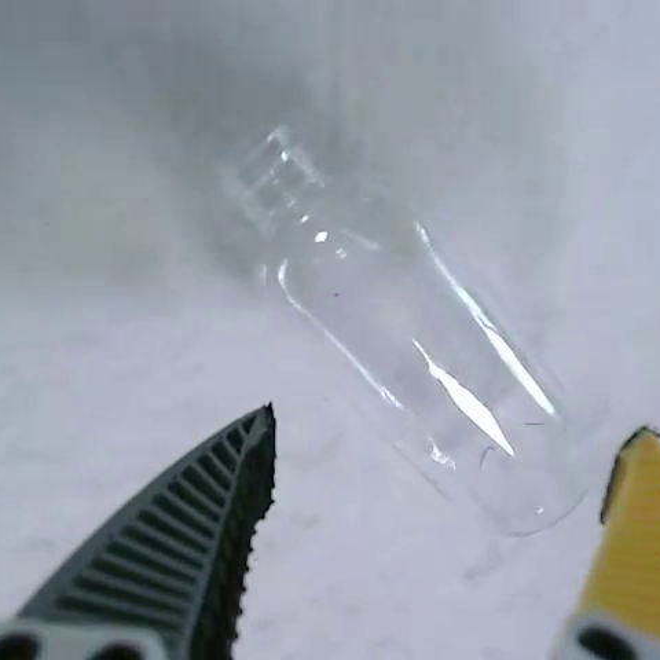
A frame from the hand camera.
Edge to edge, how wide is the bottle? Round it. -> 4 cm wide.
